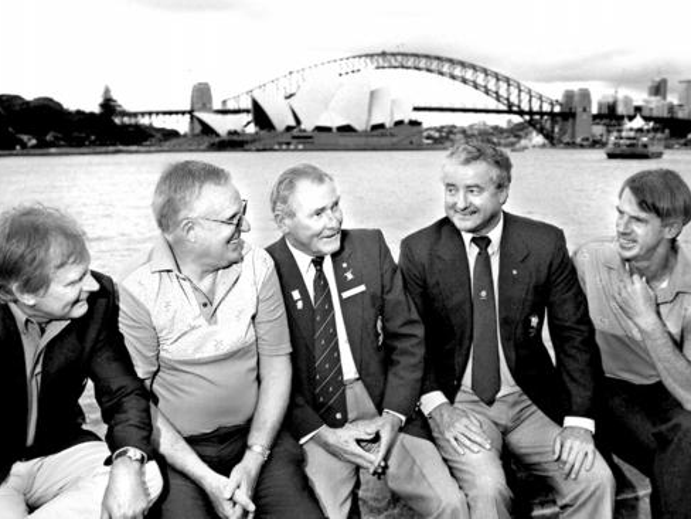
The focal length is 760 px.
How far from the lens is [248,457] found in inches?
91.3

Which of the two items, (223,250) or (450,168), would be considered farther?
(450,168)

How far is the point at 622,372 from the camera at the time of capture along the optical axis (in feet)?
9.30

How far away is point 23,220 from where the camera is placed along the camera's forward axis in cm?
201

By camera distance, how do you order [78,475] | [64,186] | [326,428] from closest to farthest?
[78,475] < [326,428] < [64,186]

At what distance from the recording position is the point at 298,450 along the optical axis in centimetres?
247

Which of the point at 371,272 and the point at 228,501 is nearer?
the point at 228,501

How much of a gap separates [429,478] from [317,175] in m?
1.07

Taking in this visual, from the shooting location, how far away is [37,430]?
2.16 m

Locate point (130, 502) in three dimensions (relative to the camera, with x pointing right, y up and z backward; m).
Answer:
(-0.57, -0.65, -2.00)

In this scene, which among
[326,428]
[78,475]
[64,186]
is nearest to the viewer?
[78,475]

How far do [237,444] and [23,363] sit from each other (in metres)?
0.71

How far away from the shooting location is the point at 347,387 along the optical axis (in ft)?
8.71

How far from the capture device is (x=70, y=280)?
203 centimetres

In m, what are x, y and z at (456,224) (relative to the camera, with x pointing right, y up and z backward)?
(0.40, 0.12, -2.76)

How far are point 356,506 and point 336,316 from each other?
64 centimetres

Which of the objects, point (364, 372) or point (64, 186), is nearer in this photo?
point (364, 372)

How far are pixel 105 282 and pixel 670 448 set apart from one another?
183cm

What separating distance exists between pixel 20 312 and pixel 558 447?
5.59 ft

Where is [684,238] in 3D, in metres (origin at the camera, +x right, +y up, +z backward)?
(7.77, 0.47, -17.99)

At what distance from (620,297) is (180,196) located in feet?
4.87

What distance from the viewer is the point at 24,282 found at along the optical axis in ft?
6.46

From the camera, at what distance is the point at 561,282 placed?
273 centimetres
